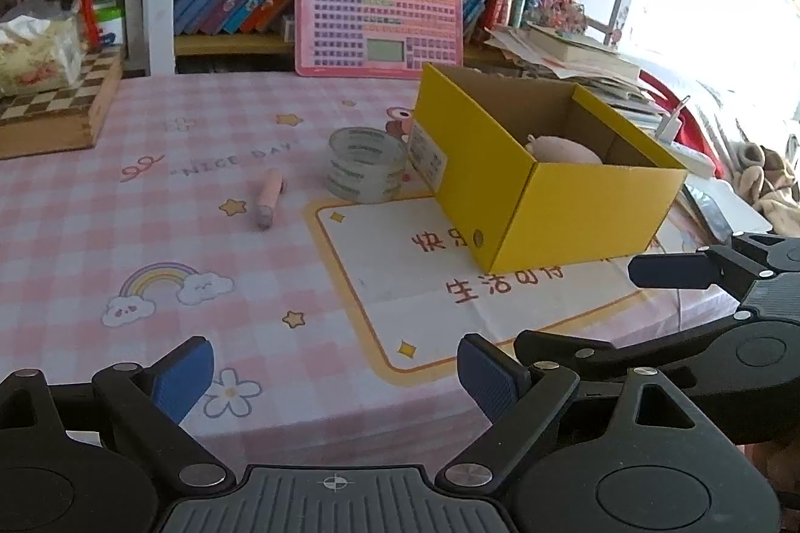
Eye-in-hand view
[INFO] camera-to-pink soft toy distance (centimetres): 48.0
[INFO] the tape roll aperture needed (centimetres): 7.4
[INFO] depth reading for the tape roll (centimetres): 42.9
